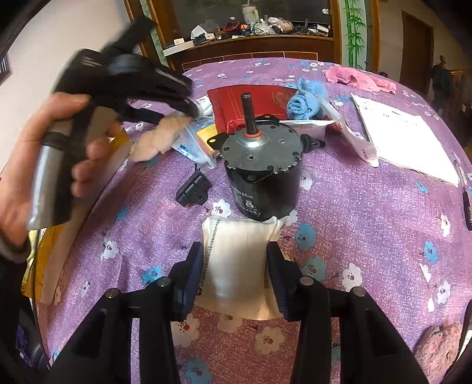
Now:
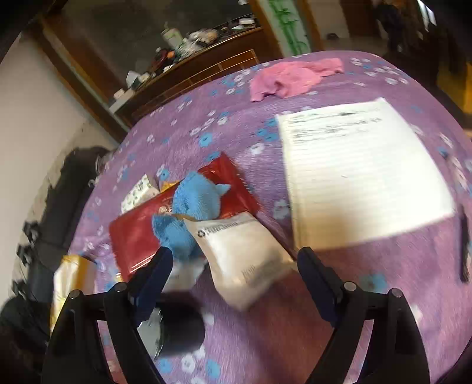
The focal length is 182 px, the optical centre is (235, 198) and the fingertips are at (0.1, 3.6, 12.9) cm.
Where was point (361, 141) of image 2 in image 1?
[404, 128]
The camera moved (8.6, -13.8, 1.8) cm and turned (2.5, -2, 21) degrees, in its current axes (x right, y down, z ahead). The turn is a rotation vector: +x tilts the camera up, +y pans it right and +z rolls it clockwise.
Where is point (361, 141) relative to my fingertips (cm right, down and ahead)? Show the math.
In image 1: (404, 128)
Lens distortion: too large to triangulate
Depth ≈ 16.1 cm
Right of the camera ≈ 14.3 cm
Down from the camera ≈ -6.5 cm
From the fingertips = (right, down, depth) − fingertips = (14.3, -6.5, 16.1) − (0.1, 3.6, 12.9) = (14.2, -10.1, 3.2) cm
Between the fingers? no
